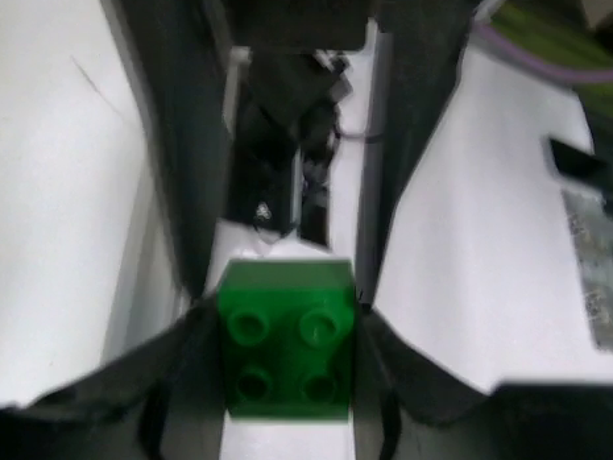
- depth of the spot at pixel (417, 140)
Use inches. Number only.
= 4.2
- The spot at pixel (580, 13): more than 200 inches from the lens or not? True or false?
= False.
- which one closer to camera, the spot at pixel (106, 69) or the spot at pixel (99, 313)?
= spot at pixel (99, 313)
